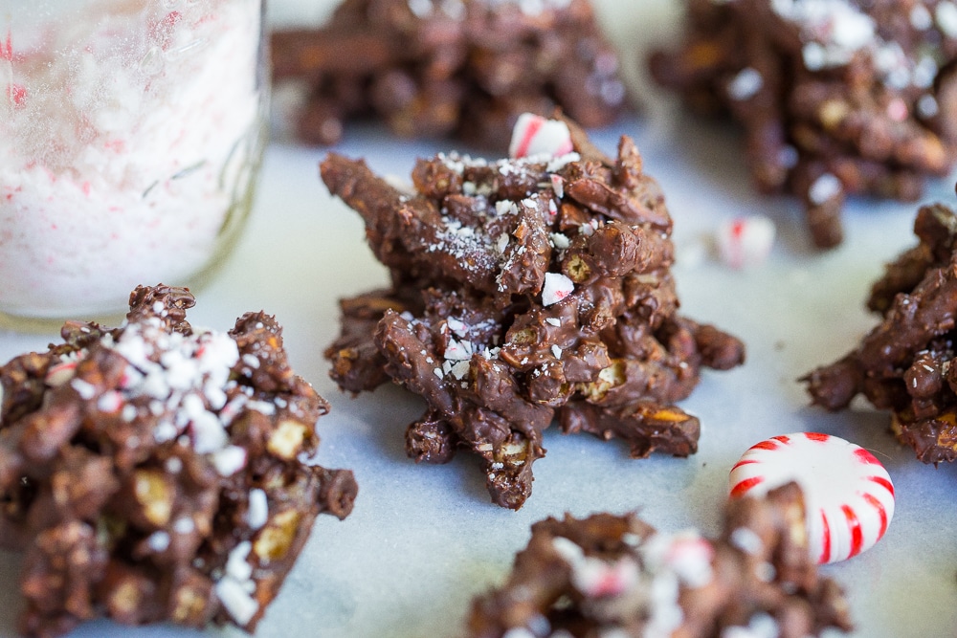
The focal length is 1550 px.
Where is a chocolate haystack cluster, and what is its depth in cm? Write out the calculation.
Pixel: (524, 307)
Endpoints: (323, 178), (737, 364)
Span in the image = sqrt((737 - 323)**2 + (364 - 178)**2) = 454 px
Actual span ~ 7.0 cm
Depth = focal length * actual span / span in the image = 1550 * 7.0 / 454 = 23.9 cm
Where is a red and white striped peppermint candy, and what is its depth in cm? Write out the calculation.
Pixel: (825, 488)
Endpoints: (750, 448), (886, 526)
Span in the image = sqrt((886 - 750)**2 + (526 - 448)**2) = 157 px
Actual span ~ 2.4 cm
Depth = focal length * actual span / span in the image = 1550 * 2.4 / 157 = 23.7 cm
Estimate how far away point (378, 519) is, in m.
0.235
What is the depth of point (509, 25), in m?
0.313
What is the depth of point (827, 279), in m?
0.296
